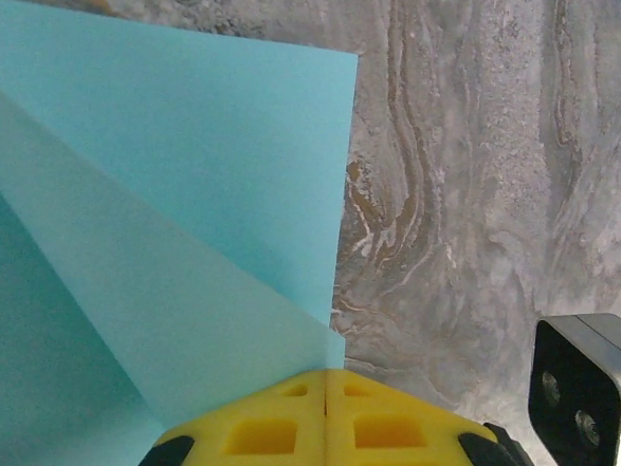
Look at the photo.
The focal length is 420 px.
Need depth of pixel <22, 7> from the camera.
about 0.060 metres

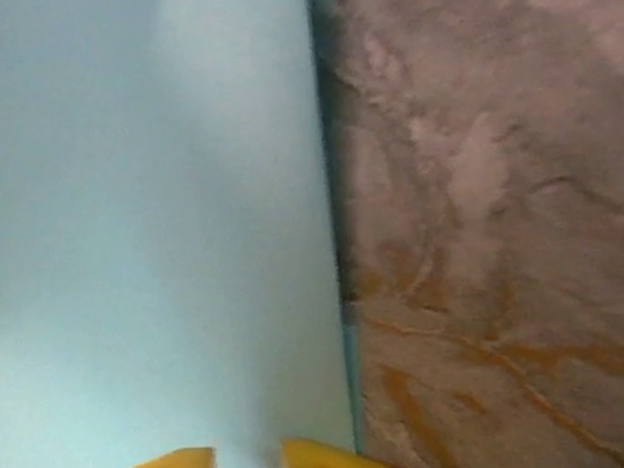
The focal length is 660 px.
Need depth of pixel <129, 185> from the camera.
about 0.092 metres

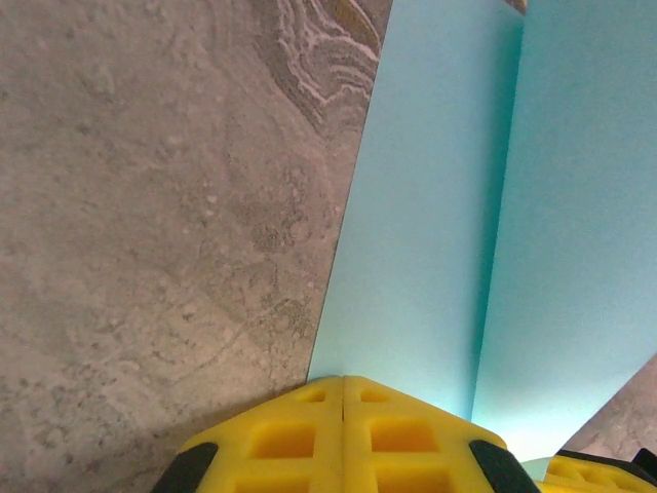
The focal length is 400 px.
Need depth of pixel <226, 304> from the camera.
about 0.073 metres

